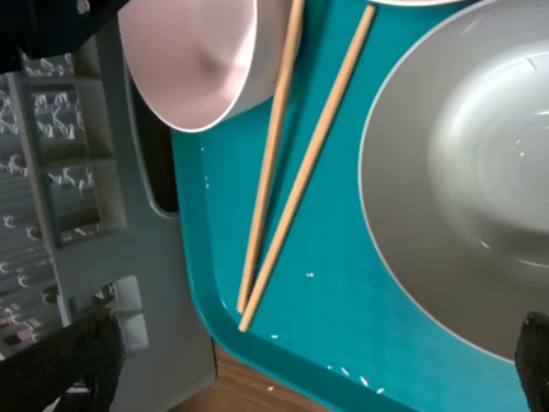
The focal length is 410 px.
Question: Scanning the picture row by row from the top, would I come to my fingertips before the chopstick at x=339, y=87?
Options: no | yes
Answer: no

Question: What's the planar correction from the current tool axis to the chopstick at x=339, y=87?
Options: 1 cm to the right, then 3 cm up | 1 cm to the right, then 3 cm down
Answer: 1 cm to the right, then 3 cm up

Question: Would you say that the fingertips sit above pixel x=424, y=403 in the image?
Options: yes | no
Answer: yes

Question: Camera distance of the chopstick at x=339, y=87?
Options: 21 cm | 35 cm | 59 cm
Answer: 21 cm

